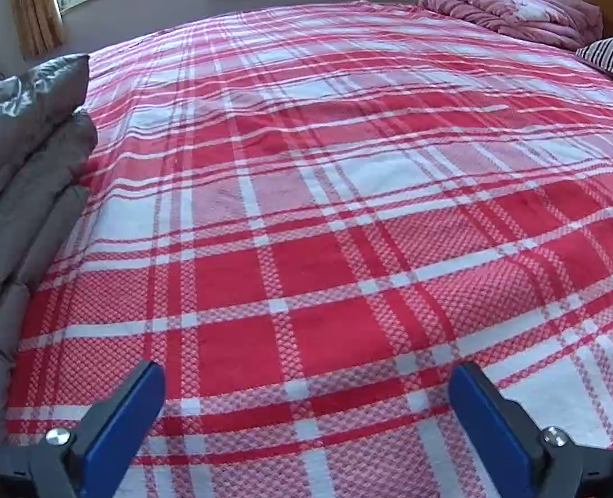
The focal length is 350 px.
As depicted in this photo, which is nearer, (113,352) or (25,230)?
(113,352)

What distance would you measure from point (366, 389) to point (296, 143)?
18.9cm

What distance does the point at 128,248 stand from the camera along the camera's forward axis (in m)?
0.179

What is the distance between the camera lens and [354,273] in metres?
0.153

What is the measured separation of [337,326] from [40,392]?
14.2 centimetres

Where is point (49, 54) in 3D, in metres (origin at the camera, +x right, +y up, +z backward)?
(-1.656, 1.298, -1.484)

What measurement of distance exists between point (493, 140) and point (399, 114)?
0.277 feet

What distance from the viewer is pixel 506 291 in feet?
0.429

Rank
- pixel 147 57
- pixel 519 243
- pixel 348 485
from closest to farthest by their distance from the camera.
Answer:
pixel 348 485, pixel 519 243, pixel 147 57

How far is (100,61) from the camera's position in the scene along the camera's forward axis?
78.6 centimetres

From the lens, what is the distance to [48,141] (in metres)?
0.187

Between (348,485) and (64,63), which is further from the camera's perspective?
(64,63)

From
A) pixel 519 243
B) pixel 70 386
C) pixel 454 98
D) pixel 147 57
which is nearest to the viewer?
pixel 70 386

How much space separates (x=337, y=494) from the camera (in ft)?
0.290

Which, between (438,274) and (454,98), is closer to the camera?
(438,274)

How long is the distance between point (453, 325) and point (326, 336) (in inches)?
2.02

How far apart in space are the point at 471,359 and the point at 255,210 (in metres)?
0.136

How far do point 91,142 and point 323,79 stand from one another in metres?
0.250

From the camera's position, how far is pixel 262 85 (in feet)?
1.166

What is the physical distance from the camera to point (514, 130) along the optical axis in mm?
249

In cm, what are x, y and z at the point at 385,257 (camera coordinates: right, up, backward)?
(3.7, -0.4, -15.8)

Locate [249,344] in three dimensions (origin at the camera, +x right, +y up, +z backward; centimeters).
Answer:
(-2.3, -3.8, -13.1)

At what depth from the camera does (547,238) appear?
150 millimetres
